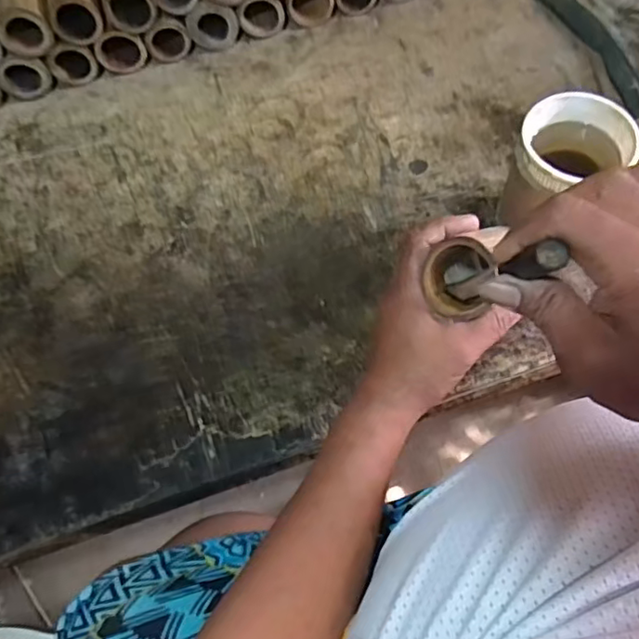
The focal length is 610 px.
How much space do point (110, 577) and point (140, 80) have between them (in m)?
0.561

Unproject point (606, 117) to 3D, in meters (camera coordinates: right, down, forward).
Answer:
(0.242, -0.169, 0.499)

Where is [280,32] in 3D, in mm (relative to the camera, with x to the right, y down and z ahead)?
(-44, -347, 774)

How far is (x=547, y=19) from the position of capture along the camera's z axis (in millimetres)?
729

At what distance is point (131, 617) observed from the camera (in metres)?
0.444

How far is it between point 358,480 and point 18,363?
1.256ft

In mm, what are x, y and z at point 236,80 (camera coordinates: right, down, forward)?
(-93, -276, 744)

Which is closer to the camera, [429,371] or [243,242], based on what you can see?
[429,371]

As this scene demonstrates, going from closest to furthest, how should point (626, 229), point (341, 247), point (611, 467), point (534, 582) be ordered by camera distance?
point (626, 229) < point (534, 582) < point (611, 467) < point (341, 247)

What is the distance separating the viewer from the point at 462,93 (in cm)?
68.7

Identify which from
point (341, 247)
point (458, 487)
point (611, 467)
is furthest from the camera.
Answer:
point (341, 247)

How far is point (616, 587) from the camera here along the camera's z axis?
0.255 meters

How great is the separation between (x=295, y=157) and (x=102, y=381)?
0.304 metres

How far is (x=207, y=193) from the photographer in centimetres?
66.9

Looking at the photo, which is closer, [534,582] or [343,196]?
[534,582]

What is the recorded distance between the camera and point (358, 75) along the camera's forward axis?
0.725 metres

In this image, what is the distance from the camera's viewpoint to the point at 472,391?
20.76 inches

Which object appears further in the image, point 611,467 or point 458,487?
point 458,487

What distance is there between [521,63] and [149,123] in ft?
1.408

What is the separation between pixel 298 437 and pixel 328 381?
0.188ft

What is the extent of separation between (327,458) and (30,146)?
542mm

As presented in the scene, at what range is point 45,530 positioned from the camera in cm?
54.2

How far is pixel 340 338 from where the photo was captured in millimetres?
571
